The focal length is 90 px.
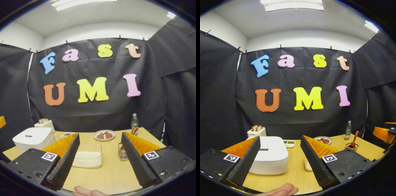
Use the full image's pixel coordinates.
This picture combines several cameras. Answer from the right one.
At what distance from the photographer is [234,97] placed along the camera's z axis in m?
0.838

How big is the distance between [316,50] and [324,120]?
1.089 m

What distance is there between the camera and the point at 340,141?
675 mm

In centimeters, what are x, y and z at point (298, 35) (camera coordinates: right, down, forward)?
(10.1, -167.1, 155.8)

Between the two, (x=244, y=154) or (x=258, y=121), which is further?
(x=258, y=121)

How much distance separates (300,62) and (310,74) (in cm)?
23.2

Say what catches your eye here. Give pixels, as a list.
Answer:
- wire chopstick holder (351,147)
- wooden spoon (354,136)
- dark button strip (263,149)

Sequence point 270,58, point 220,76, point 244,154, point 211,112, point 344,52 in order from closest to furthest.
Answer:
1. point 244,154
2. point 211,112
3. point 220,76
4. point 270,58
5. point 344,52

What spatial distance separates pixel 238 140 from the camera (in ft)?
2.491

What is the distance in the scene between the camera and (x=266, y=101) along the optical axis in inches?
37.68

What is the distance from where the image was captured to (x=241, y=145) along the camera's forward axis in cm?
8.7

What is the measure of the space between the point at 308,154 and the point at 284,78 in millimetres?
1015

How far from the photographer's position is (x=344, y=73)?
1078mm

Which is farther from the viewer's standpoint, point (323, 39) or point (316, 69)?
point (323, 39)

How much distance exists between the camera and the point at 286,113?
95.8 cm

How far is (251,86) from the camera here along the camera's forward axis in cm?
95.3

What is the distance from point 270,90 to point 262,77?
22.3cm

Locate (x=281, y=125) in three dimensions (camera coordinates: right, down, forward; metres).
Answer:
(-0.178, 0.360, 0.921)
